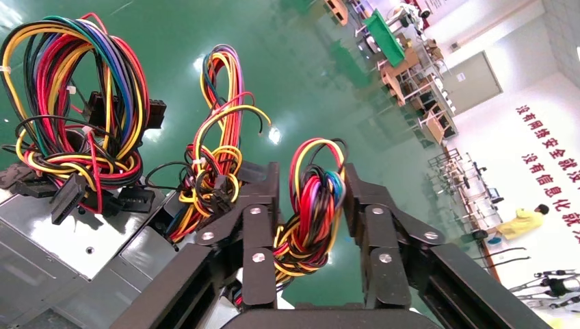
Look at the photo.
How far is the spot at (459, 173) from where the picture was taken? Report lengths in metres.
6.215 metres
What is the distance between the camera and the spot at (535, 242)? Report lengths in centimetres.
484.6 centimetres
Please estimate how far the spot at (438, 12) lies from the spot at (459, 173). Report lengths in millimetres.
3172 millimetres
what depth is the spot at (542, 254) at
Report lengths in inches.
185.2 inches
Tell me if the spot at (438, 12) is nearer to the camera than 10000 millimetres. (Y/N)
Y
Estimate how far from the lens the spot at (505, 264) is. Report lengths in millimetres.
5023 millimetres
